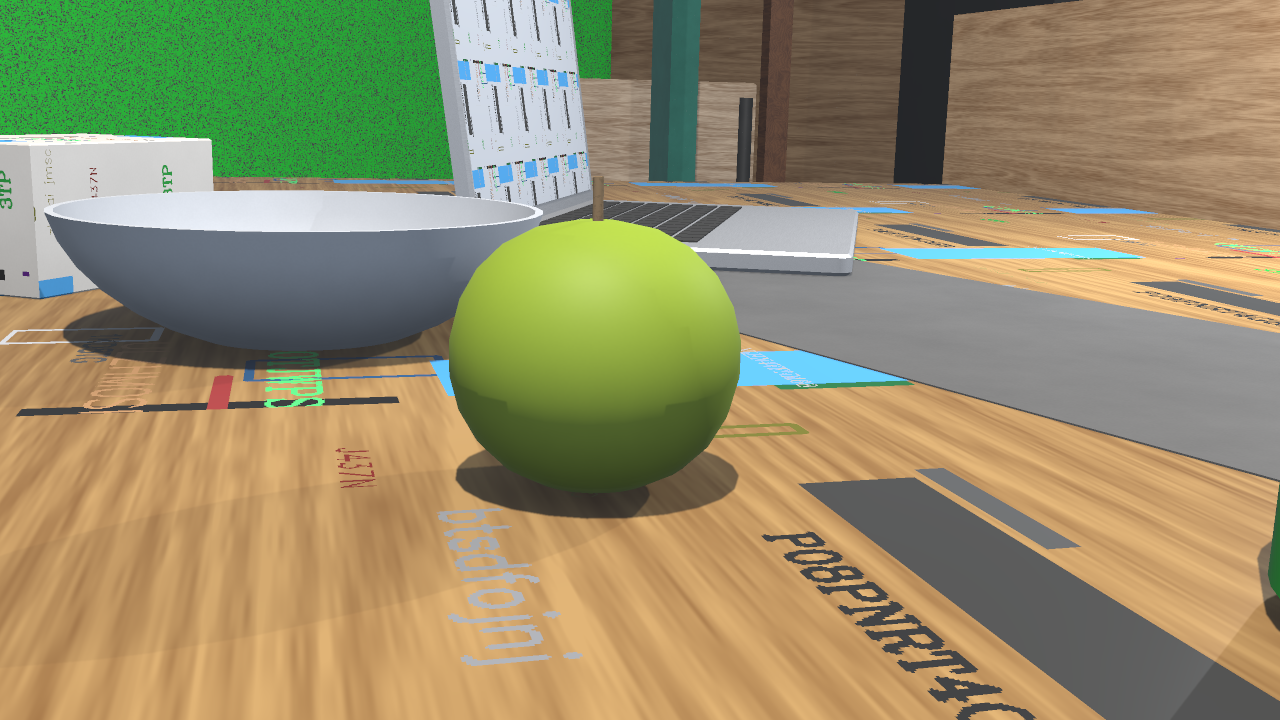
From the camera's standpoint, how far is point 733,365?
291 mm

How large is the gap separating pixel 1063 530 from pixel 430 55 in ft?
10.162

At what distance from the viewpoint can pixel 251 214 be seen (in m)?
0.560

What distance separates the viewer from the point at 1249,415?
15.57 inches

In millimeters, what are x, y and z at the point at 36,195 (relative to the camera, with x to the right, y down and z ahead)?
(-257, -70, 546)

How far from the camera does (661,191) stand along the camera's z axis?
1330mm

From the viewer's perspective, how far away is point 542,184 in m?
0.878

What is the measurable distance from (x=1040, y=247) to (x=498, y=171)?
14.75 inches

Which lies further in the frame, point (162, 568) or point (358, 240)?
point (358, 240)

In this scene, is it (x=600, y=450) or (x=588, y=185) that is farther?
(x=588, y=185)

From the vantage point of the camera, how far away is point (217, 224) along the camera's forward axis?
1.806 ft

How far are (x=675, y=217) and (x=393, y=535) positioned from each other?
628 millimetres

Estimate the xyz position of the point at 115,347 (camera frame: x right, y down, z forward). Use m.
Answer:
(-0.186, -0.004, 0.456)

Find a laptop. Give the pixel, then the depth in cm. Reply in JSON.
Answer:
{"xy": [545, 147], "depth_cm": 89.3}

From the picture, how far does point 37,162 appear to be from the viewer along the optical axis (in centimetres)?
54.5

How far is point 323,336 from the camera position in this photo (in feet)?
1.450

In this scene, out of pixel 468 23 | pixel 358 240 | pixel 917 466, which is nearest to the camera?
pixel 917 466

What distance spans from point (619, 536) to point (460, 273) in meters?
0.192
